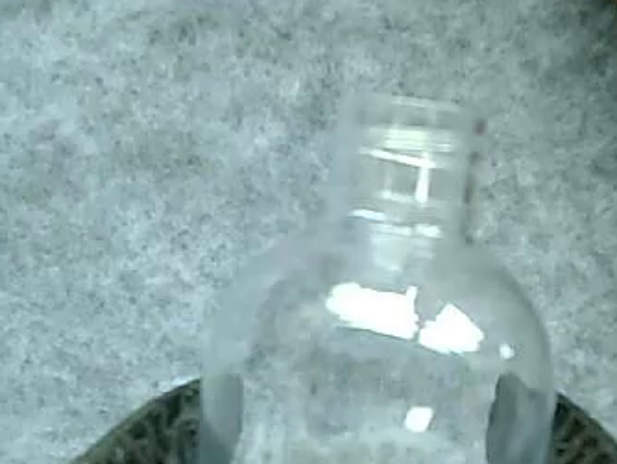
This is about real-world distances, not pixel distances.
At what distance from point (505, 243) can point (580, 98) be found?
0.032m

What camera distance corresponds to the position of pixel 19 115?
15.7 cm

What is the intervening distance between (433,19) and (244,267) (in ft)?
0.198

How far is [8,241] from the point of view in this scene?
0.150 m

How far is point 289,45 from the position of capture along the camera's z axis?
0.523 ft

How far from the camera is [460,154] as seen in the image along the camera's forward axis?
0.499 ft

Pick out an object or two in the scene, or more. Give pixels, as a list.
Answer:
- clear bottle (374,354)

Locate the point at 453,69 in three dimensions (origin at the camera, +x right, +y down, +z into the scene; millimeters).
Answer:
(28, -31, 157)

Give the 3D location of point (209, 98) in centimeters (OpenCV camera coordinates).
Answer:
(-1.8, -2.5, 15.7)

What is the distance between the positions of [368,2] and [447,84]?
2.3cm

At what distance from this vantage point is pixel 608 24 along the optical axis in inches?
6.27

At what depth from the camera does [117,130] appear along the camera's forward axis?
0.155m

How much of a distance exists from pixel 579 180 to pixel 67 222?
93 millimetres

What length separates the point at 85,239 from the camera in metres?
0.150

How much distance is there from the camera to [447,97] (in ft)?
0.511
